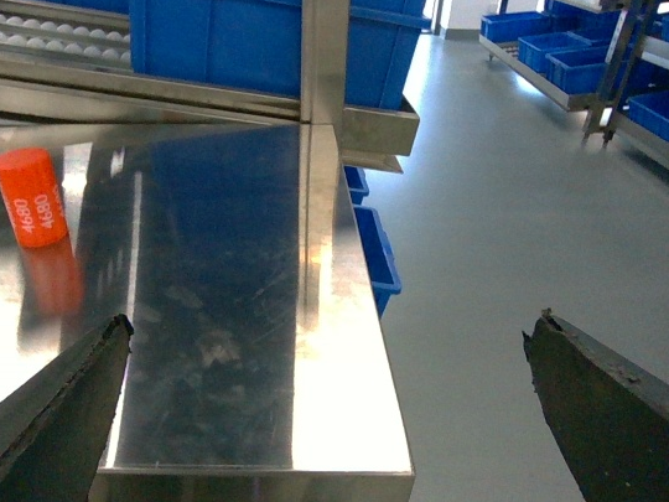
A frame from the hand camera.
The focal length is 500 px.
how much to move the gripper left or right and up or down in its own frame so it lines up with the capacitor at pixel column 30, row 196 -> Left: 0.236 m and down: 0.132 m
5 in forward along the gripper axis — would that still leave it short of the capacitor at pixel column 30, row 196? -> Yep
